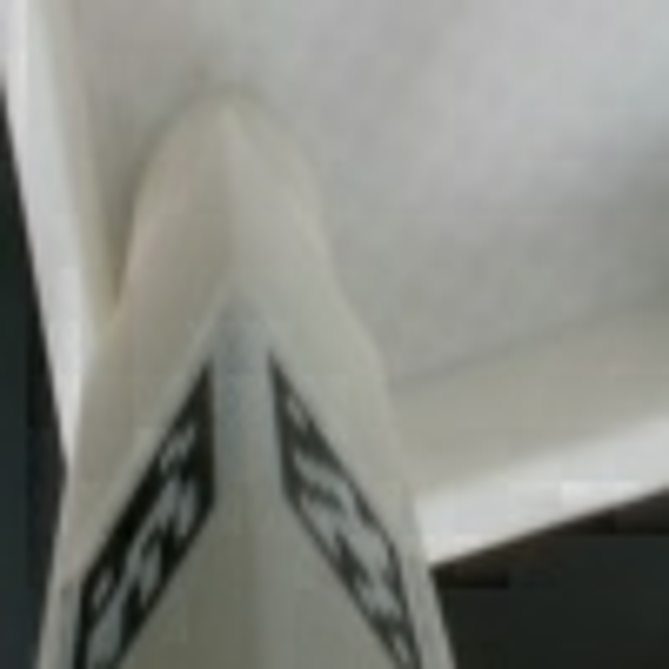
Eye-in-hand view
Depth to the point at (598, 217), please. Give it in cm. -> Roughly 18.8 centimeters.
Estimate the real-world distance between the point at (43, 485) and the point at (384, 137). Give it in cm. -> Roughly 7.0 centimeters.
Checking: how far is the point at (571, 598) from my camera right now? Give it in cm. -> Roughly 20.4 centimeters.
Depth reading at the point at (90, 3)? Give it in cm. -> Roughly 17.1 centimeters.
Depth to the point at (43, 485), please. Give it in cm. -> Roughly 18.7 centimeters.
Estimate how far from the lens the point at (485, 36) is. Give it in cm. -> Roughly 17.9 centimeters.
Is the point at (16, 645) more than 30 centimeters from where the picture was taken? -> Nope.
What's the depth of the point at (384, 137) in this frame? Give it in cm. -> Roughly 18.1 centimeters.
